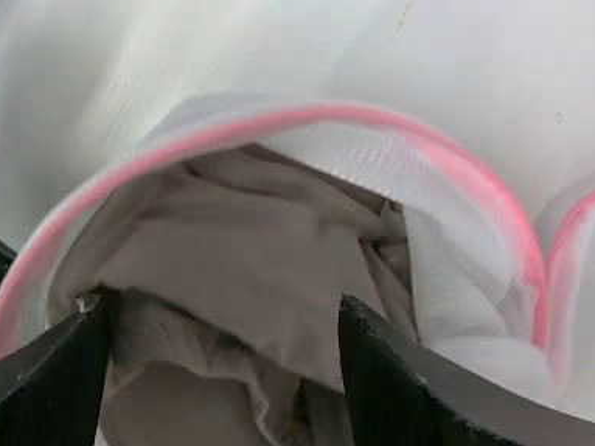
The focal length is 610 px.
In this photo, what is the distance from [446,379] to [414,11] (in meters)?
0.202

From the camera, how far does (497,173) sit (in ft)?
0.833

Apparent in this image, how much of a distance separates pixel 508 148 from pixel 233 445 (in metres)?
0.161

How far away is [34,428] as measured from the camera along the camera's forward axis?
0.289ft

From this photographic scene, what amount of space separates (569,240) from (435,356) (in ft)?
0.539

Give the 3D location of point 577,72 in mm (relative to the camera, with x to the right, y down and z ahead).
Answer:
(110, -60, 252)

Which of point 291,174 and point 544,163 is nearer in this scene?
point 291,174

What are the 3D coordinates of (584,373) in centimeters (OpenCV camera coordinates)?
(11.1, 5.9, 24.9)

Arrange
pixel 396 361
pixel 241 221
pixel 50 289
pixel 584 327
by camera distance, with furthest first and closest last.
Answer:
pixel 584 327 → pixel 241 221 → pixel 50 289 → pixel 396 361

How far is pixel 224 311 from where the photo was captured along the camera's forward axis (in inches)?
6.72

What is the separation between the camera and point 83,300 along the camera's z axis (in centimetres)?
13.8

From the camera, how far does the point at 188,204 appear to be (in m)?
0.178

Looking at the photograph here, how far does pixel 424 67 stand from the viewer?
26.0cm

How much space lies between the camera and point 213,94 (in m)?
0.270

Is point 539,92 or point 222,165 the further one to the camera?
point 539,92

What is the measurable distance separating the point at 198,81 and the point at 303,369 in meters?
0.150

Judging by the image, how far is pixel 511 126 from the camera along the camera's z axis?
10.04 inches

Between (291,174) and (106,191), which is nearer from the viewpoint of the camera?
(106,191)

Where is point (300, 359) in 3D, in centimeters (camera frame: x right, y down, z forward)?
(0.1, 4.0, 17.9)

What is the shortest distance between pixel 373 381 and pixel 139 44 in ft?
0.709

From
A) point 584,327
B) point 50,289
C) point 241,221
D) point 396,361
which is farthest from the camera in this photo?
point 584,327

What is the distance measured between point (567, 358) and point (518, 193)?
6.7cm

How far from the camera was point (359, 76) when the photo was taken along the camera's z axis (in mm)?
263
